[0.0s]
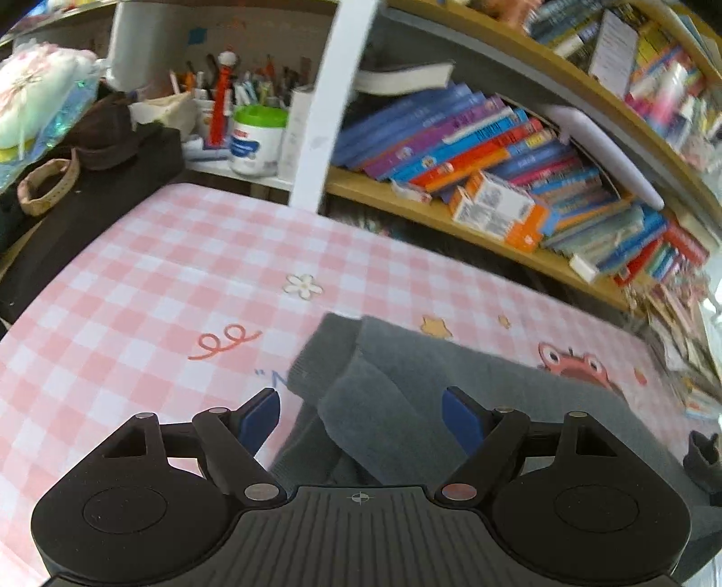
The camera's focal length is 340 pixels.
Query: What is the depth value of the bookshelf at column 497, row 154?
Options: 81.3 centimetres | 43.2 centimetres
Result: 43.2 centimetres
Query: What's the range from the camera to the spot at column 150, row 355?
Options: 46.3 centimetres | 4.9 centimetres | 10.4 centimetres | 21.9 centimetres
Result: 21.9 centimetres
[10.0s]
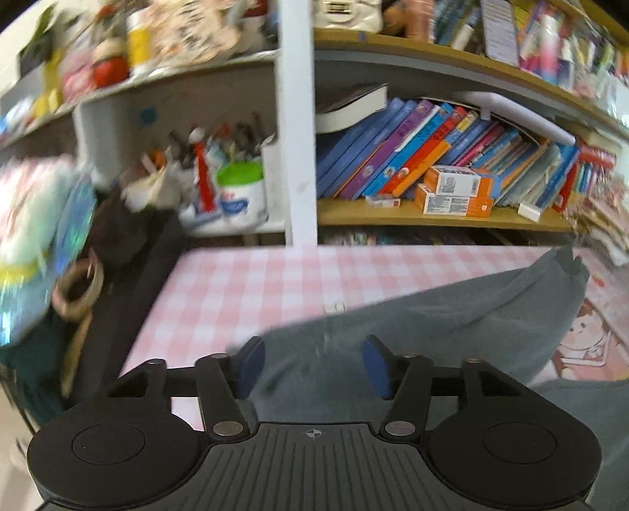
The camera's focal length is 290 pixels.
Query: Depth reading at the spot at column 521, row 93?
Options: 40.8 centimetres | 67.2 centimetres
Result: 40.8 centimetres
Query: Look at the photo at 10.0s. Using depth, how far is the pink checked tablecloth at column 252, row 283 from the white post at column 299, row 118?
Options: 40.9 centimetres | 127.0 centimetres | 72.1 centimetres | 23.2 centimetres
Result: 23.2 centimetres
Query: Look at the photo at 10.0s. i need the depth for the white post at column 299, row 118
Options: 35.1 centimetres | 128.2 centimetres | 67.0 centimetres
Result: 35.1 centimetres
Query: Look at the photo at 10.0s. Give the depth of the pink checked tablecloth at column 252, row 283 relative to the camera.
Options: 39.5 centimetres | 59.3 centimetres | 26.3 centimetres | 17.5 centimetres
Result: 39.5 centimetres
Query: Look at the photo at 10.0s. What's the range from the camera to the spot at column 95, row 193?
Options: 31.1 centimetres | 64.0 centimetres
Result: 31.1 centimetres
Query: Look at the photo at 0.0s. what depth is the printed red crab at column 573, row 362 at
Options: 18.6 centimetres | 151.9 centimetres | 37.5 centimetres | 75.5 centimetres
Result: 37.5 centimetres
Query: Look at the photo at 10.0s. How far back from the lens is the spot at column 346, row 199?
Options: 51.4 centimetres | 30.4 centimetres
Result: 51.4 centimetres
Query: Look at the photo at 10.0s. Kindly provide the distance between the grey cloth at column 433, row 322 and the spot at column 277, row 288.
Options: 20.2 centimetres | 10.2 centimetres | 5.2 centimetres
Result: 20.2 centimetres
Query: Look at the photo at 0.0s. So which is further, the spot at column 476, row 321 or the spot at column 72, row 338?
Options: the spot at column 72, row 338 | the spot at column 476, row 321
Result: the spot at column 476, row 321
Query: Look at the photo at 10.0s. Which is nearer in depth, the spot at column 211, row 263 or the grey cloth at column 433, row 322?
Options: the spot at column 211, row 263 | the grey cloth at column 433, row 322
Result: the grey cloth at column 433, row 322
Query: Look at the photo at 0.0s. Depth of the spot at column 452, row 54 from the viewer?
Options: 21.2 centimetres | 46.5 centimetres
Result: 46.5 centimetres
